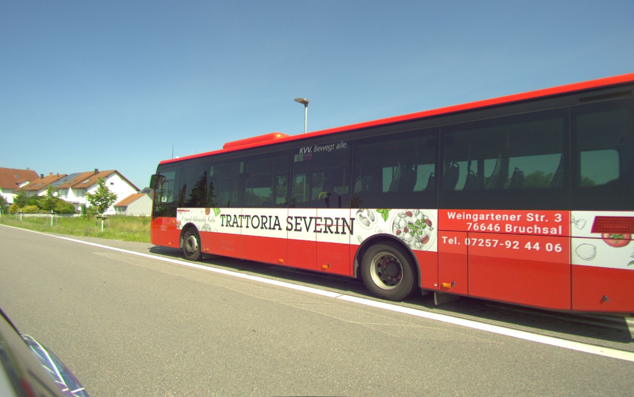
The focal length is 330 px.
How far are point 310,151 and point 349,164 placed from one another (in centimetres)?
224

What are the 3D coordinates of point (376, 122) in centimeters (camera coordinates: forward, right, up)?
(561, 109, 124)

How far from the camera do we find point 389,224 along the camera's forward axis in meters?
5.24

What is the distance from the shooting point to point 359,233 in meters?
5.62

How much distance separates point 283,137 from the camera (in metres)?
7.07

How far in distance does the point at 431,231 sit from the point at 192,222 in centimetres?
653

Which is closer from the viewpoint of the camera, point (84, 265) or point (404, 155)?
point (404, 155)

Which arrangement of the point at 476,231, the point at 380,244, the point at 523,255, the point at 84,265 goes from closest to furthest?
the point at 523,255, the point at 476,231, the point at 380,244, the point at 84,265

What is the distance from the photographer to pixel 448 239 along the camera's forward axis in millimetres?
4639

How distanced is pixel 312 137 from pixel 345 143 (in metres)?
0.87

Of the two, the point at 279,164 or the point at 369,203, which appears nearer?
the point at 369,203

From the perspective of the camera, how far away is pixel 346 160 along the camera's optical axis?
844cm

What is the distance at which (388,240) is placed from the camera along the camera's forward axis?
564 cm

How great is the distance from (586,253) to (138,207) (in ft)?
276

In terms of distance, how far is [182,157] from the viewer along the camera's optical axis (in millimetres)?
9843

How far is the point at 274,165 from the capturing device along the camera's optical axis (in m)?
10.1

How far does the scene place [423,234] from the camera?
4.89 metres

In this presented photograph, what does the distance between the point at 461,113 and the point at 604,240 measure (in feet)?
7.24

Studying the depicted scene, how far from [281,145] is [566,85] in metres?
4.86

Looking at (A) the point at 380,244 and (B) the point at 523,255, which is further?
(A) the point at 380,244

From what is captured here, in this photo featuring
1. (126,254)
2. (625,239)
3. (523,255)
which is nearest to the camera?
(625,239)

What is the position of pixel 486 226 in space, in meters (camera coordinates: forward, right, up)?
(4.34, 2.30, -0.37)

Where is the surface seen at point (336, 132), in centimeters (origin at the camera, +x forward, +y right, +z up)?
(611, 45, 116)
